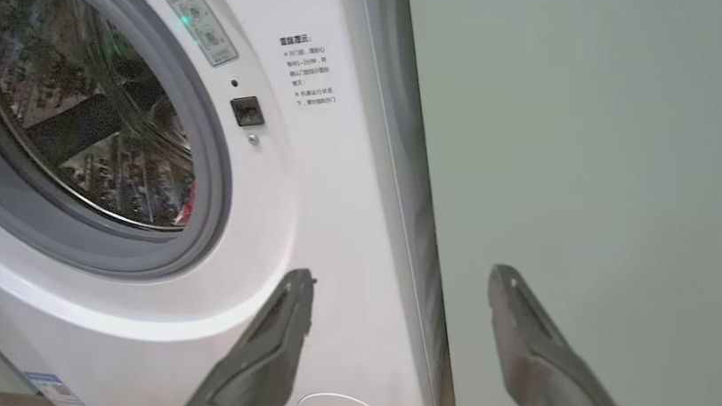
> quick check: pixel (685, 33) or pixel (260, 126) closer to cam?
pixel (685, 33)
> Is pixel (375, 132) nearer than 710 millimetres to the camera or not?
yes
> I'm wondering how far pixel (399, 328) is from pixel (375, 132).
about 210 millimetres
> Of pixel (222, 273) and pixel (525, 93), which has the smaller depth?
pixel (525, 93)
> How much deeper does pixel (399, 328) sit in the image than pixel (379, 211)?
about 74 millimetres
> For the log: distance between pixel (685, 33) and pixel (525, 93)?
about 100 millimetres
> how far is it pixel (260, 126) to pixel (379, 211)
about 118 millimetres
